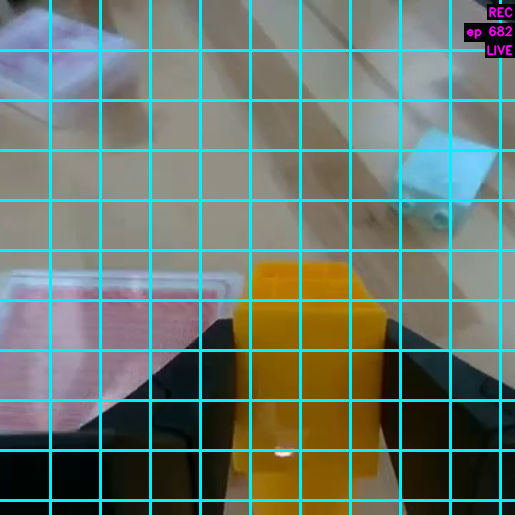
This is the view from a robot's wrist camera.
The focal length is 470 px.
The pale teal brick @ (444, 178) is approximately 0.034 metres in width.
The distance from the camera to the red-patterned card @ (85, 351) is 0.149 metres.
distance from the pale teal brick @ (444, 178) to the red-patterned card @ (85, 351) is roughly 0.152 metres
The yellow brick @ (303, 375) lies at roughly 0.092 metres from the camera.
